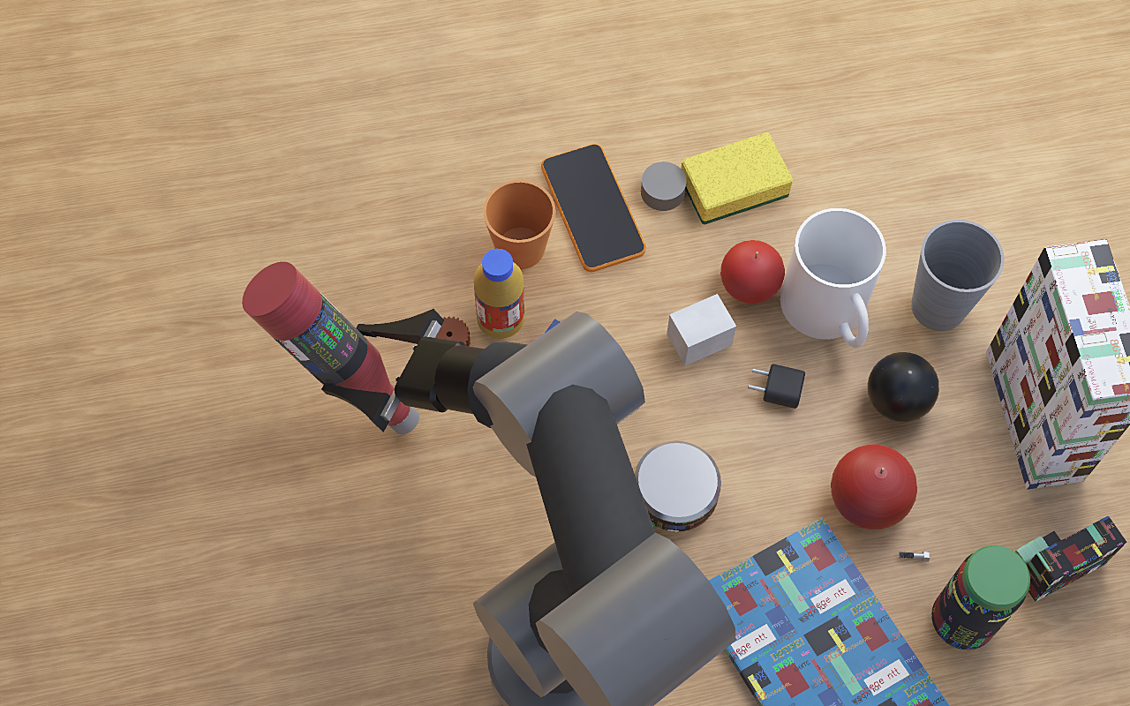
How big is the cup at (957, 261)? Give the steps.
True size: about 11.6 cm
Edge pixels: (914, 314), (985, 228)
Apparent size = sqrt((985 - 914)^2 + (314 - 228)^2) = 112 px
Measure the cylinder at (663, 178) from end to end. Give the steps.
True size: about 5.4 cm
Edge pixels: (663, 161), (663, 210)
Apparent size = 210 - 161 = 49 px
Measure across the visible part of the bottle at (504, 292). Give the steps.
True size: about 4.7 cm
Edge pixels: (475, 294), (522, 292)
Apparent size = sqrt((522 - 475)^2 + (294 - 292)^2) = 47 px
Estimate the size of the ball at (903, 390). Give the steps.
True size: about 6.9 cm
Edge pixels: (903, 352), (903, 422)
Apparent size = 422 - 352 = 70 px
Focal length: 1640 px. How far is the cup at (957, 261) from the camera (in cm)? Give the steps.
Distance from the camera = focal length * true size / apparent size = 1640 * 11.6 / 112 = 169.9 cm
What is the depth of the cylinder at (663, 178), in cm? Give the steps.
Distance from the camera = focal length * true size / apparent size = 1640 * 5.4 / 49 = 180.7 cm
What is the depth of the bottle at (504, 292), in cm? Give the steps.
Distance from the camera = focal length * true size / apparent size = 1640 * 4.7 / 47 = 164.0 cm
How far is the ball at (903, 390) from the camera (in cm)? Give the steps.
Distance from the camera = focal length * true size / apparent size = 1640 * 6.9 / 70 = 161.7 cm
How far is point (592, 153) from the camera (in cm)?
178.1
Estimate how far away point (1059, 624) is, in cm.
156.7
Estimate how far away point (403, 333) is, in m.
1.522
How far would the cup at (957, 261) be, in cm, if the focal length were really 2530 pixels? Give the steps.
Distance from the camera = focal length * true size / apparent size = 2530 * 11.6 / 112 = 262.0 cm
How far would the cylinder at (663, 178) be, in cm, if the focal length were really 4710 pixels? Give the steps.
Distance from the camera = focal length * true size / apparent size = 4710 * 5.4 / 49 = 519.1 cm
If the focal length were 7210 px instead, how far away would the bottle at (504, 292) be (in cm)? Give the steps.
Distance from the camera = focal length * true size / apparent size = 7210 * 4.7 / 47 = 721.0 cm
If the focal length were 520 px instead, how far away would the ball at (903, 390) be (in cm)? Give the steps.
Distance from the camera = focal length * true size / apparent size = 520 * 6.9 / 70 = 51.3 cm
